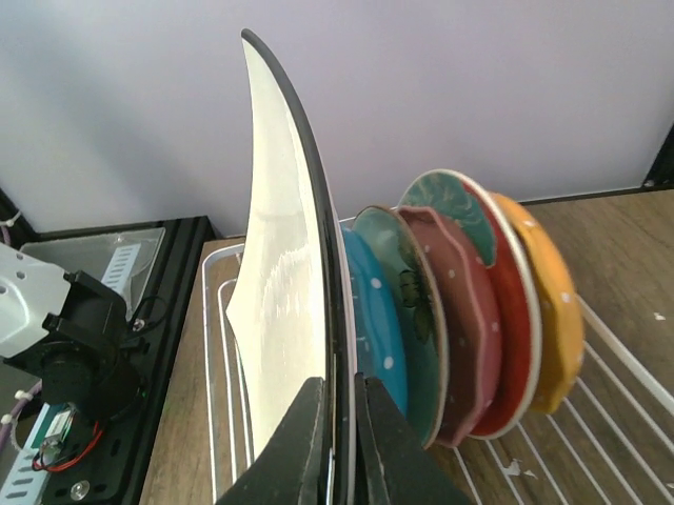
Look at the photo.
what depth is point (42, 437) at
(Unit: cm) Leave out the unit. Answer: 40.9
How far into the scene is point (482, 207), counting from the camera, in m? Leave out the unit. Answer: 0.275
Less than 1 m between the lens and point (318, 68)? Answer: yep
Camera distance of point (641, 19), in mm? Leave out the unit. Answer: 495
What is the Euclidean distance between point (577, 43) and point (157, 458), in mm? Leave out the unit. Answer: 667
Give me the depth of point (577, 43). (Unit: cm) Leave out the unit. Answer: 50.9
